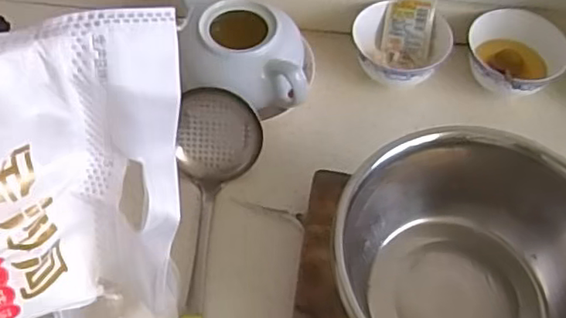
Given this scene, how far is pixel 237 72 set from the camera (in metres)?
0.63

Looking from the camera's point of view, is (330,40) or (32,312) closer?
(32,312)

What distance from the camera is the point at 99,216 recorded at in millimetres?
420

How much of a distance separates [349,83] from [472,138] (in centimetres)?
24.1

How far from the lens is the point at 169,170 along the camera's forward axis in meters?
0.39

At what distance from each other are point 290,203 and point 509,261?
0.22m

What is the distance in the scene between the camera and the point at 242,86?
63.3 cm

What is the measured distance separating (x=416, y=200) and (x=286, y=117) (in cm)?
19.9

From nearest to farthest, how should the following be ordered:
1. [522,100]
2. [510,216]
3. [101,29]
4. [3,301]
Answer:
[101,29]
[3,301]
[510,216]
[522,100]

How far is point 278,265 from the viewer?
0.59 m

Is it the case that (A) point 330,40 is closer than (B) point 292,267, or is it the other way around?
(B) point 292,267

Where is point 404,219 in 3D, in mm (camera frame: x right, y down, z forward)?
(114, 57, 562)

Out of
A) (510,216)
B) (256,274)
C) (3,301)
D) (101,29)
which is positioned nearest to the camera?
(101,29)

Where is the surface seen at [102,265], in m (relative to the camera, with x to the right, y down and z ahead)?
(-0.135, 0.079, 0.451)

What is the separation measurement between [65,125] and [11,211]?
5.9 cm

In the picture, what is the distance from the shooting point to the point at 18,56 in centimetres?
31.4

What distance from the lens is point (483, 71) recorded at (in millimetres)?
675

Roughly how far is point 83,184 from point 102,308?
0.14 metres

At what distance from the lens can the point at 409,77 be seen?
0.67 metres

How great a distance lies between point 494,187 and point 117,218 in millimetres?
323

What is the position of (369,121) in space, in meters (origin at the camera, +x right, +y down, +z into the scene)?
(0.098, -0.042, 0.684)

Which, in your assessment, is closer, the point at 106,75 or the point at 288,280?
the point at 106,75

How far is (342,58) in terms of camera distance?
745 mm
